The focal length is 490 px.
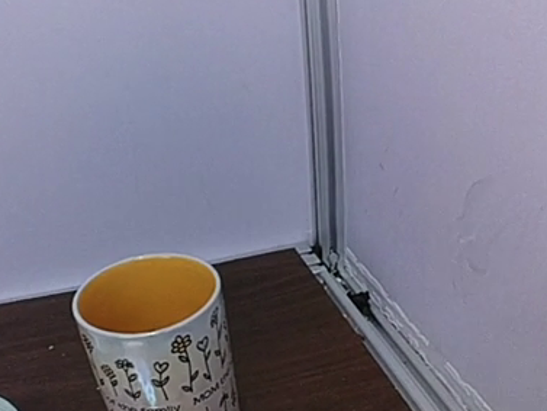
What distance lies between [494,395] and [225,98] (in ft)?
1.264

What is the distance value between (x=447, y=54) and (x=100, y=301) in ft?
0.954

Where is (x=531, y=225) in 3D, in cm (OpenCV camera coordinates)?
(16.2, 1.2, 27.9)

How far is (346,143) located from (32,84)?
13.26 inches

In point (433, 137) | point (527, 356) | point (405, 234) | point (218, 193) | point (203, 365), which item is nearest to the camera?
point (203, 365)

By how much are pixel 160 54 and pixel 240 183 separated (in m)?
0.168

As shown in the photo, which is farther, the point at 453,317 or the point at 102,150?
the point at 102,150

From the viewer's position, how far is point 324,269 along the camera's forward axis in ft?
1.779

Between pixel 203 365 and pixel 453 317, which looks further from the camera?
pixel 453 317

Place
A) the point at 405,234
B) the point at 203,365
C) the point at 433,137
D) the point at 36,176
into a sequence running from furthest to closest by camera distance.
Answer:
1. the point at 36,176
2. the point at 405,234
3. the point at 433,137
4. the point at 203,365

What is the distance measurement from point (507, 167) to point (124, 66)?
371 mm

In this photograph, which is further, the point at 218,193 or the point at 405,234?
the point at 218,193

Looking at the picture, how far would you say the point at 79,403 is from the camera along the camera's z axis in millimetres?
345

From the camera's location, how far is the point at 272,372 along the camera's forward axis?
14.69 inches

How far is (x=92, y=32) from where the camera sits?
0.452 m

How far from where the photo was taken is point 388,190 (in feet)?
1.510

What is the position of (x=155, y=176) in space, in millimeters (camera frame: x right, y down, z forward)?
(-127, -32, 521)

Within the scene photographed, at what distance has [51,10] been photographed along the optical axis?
17.03 inches

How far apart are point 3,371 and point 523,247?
43.0 centimetres

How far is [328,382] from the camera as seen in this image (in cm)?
35.9

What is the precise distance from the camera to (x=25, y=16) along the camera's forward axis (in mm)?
427

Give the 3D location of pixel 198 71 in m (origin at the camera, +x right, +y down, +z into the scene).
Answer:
(-0.078, -0.139, 0.497)

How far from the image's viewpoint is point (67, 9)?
43.7 cm
